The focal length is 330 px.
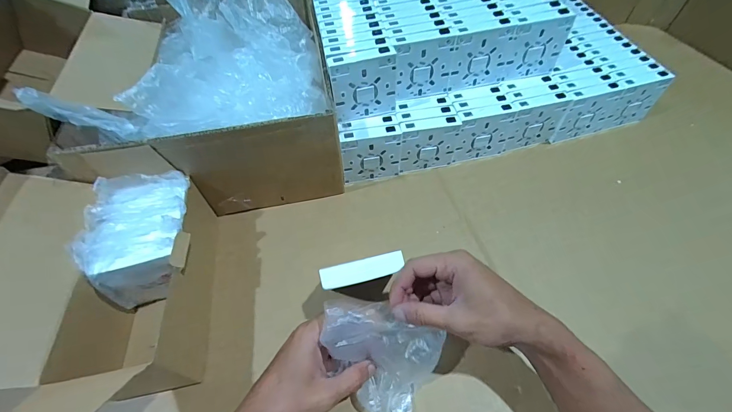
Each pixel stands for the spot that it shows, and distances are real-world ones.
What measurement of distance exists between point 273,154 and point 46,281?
0.885 ft

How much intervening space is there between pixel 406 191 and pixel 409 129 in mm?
99

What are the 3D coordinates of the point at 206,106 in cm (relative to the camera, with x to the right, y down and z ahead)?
(-19.5, -12.2, 39.8)

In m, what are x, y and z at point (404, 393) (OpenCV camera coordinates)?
(0.039, 0.189, 0.327)

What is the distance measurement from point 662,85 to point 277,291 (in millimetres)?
647

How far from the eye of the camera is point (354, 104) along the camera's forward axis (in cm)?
44.1

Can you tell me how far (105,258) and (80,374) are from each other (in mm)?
109

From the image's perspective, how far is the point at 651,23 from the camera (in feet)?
2.443

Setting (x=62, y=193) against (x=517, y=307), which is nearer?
(x=517, y=307)

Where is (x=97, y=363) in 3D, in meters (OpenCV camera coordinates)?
(-0.269, 0.158, 0.326)

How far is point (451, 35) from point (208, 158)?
0.343 meters

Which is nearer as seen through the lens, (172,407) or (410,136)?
(172,407)

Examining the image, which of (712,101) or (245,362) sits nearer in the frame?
(245,362)

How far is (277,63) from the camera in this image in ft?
1.576

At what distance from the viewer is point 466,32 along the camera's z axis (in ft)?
1.402

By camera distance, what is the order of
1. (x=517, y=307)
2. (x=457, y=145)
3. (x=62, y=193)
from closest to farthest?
(x=517, y=307) → (x=62, y=193) → (x=457, y=145)

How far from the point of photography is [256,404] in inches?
10.43

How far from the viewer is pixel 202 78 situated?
0.432 meters

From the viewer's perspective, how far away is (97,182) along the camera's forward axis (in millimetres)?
371

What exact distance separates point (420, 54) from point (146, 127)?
34.3 cm

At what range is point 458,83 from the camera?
48.6cm

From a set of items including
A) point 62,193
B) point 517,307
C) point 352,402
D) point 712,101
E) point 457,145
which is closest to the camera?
point 517,307

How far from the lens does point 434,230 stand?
452 millimetres
